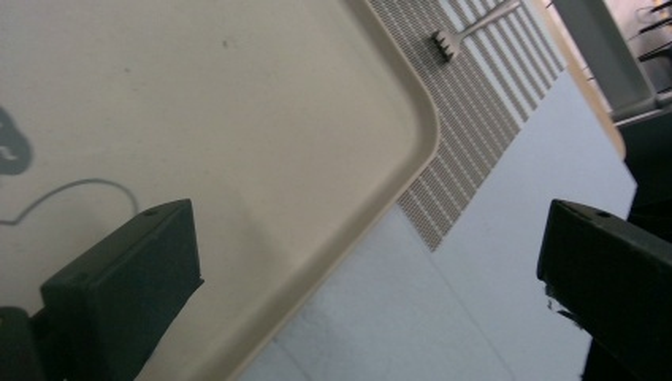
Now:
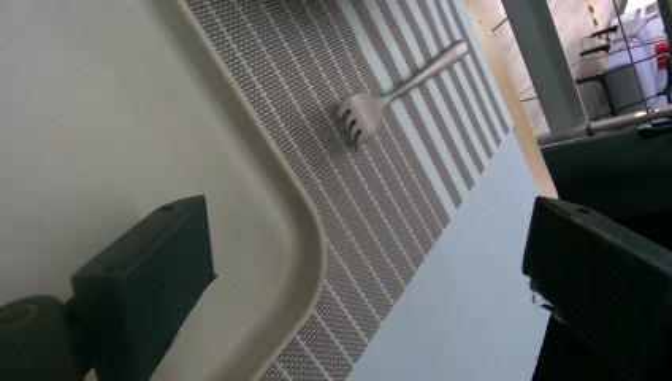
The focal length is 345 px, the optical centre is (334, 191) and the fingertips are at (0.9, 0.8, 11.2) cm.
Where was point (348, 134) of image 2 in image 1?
[441, 56]
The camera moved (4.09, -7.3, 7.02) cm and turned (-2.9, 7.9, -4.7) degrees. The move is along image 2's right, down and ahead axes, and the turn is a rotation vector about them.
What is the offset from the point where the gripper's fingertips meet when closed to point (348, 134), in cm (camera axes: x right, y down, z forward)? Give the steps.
Match in image 1: (441, 56)
Lens distortion: small
Without the rotation = (441, 56) rotated by (2.9, -7.9, 4.7) degrees = (403, 48)
Parallax in y = 48 - 134 = -86 px
Pixels from centre = 48 - 191 = -143 px
Depth = (focal length * move down - pixels from centre * move ahead) / parallax = (345 * (-7.3) - (-143) * 7.02) / (-86) = (-2518.5 - (-1003.86)) / (-86) = -1514.64 / (-86) = 17.6 cm
Right of the camera = (x - centre x) * depth / focal length = (348 - 334) * 17.6 / 345 = 0.7 cm
Down from the camera = (y - centre y) * depth / focal length = (134 - 191) * 17.6 / 345 = -2.9 cm
From the fingertips = (right, down, depth) - fingertips = (0.7, -2.9, 17.6) - (0.9, 0.8, 11.2) = (-0.2, -3.7, 6.4) cm
Between the fingers? no
